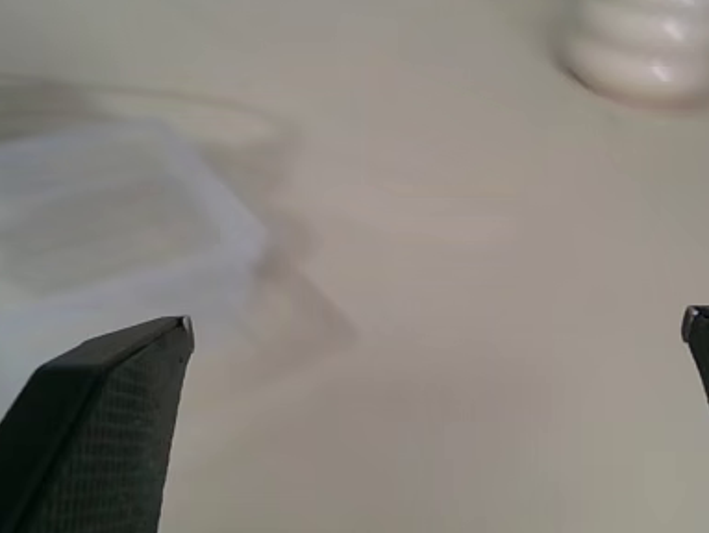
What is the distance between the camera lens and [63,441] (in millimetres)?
66

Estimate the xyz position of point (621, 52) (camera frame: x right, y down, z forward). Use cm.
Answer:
(16.7, -13.4, 44.9)

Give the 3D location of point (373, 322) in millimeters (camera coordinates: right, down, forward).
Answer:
(7, 21, 271)

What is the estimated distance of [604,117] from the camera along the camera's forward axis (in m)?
0.439

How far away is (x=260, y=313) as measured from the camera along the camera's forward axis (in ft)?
0.887

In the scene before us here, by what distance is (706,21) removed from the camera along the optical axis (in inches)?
16.41

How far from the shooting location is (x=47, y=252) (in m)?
0.291

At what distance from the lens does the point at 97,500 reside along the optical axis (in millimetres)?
71

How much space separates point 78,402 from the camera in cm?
7.1

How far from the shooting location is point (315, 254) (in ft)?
0.984

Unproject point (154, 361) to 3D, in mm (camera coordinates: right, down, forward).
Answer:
(-24, 12, 90)

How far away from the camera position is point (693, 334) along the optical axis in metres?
0.101
